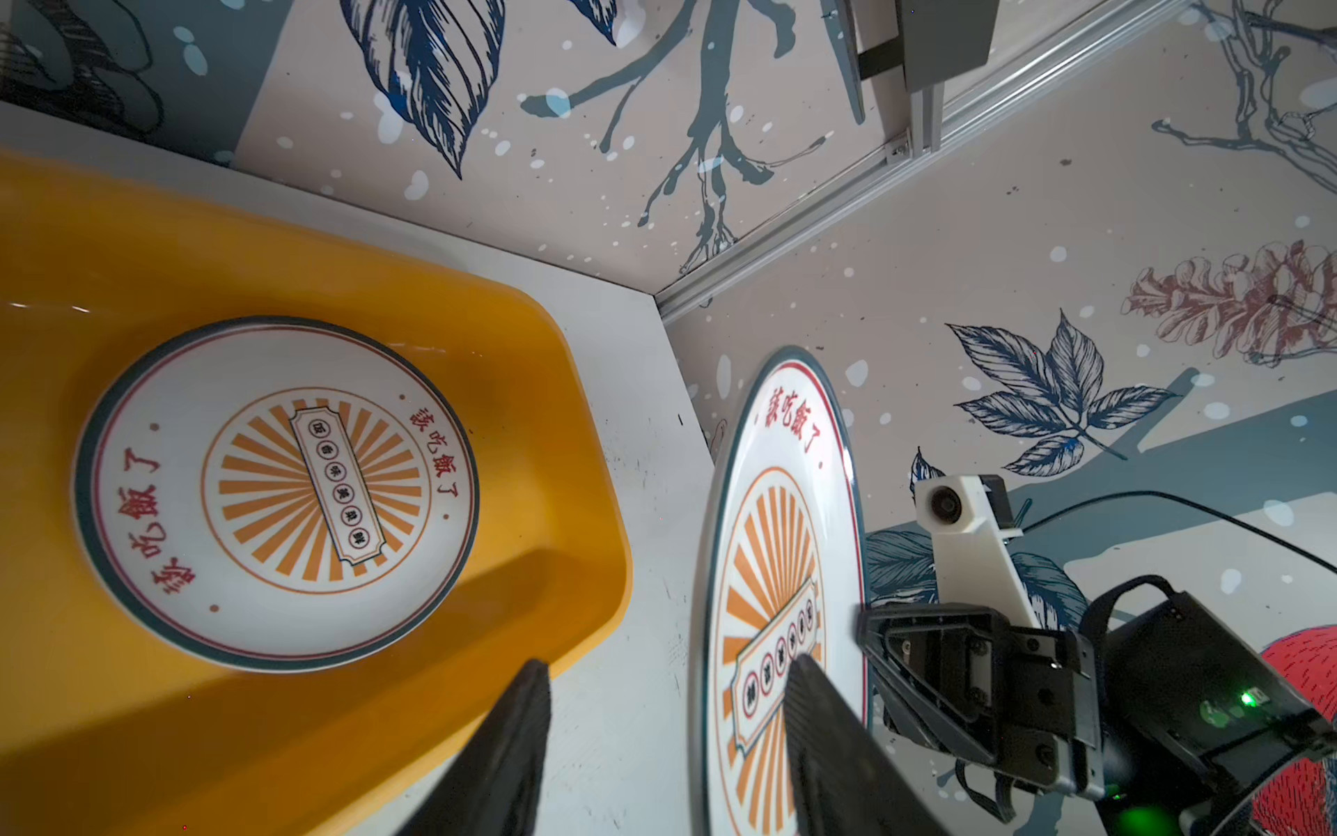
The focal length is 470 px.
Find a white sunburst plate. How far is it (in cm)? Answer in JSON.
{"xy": [276, 477], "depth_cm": 24.3}
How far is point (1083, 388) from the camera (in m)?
0.54
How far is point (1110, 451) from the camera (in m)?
0.53
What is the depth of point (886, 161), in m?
0.62
